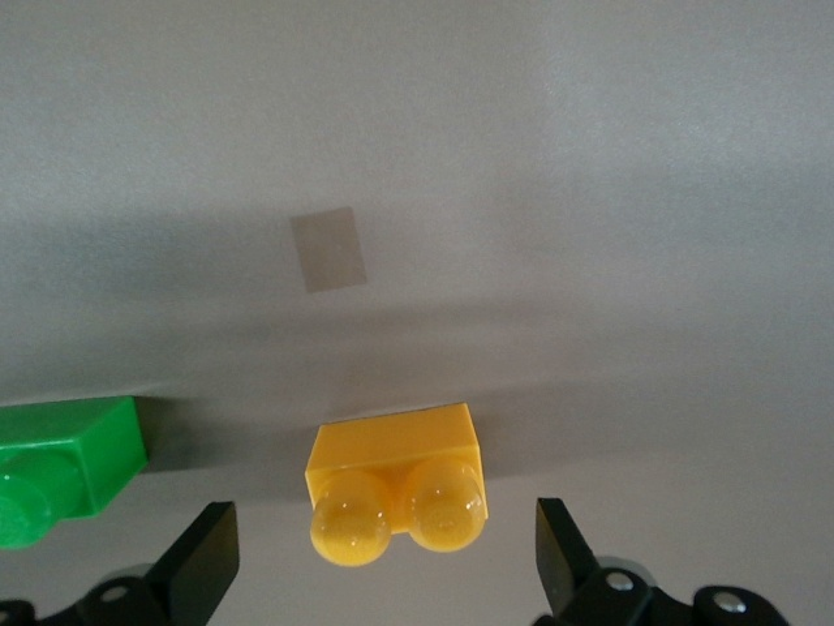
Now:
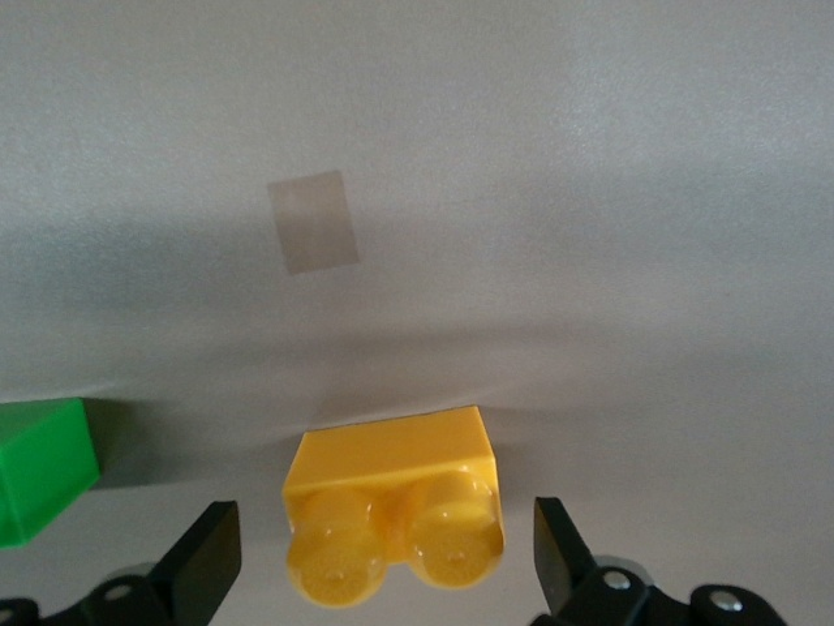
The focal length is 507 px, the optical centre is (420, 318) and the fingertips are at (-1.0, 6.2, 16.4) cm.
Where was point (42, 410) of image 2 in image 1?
[101, 406]
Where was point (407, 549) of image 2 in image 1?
[407, 519]
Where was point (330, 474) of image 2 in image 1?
[343, 459]
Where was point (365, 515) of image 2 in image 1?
[373, 492]
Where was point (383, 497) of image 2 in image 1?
[388, 478]
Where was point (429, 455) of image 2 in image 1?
[425, 444]
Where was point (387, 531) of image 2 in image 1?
[391, 505]
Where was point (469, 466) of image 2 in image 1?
[458, 453]
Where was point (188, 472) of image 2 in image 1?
[222, 458]
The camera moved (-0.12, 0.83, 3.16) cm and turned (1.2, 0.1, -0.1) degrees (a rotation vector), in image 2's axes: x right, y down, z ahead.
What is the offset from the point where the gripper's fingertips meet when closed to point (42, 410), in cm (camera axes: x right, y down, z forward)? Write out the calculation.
Same point in image 1: (101, 406)
Lens distortion: small
With the camera's turn undone = (101, 406) rotated by (-1.2, -0.1, 0.1) degrees = (98, 417)
Shift in x = 98 - 42 = 56 px
Pixels from centre = 98 - 420 = -322 px
Depth = (focal length * move right - pixels from centre * move ahead) / shift = (507 * (-0.12) - (-322) * 3.16) / 56 = (-60.84 - (-1017.52)) / 56 = 956.68 / 56 = 17.1 cm
Right of the camera ~ -12.9 cm
Down from the camera ~ 3.1 cm
From the fingertips = (right, down, depth) - fingertips = (-12.9, 3.1, 17.1) - (-1.0, 6.2, 16.4) = (-11.9, -3.1, 0.7) cm
If I closed now, would that point be between the fingertips? no
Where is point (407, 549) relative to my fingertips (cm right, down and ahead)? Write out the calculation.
Same point in image 1: (407, 519)
Lens distortion: small
With the camera's turn undone = (407, 519) rotated by (-1.2, -0.1, 0.1) degrees = (406, 531)
Shift in y = 531 - 549 = -18 px
Pixels from centre = 531 - 318 = 213 px
Depth = (focal length * move down - pixels from centre * move ahead) / shift = (507 * 0.83 - 213 * 3.16) / (-18) = (420.81 - 673.08) / (-18) = -252.27 / (-18) = 14.0 cm
Right of the camera = (x - centre x) * depth / focal length = (407 - 420) * 14.0 / 507 = -0.4 cm
Down from the camera = (y - centre y) * depth / focal length = (549 - 318) * 14.0 / 507 = 6.4 cm
From the fingertips = (right, down, depth) - fingertips = (-0.4, 6.4, 14.0) - (-1.0, 6.2, 16.4) = (0.6, 0.2, -2.4) cm
If I closed now, would that point be between the fingertips? yes
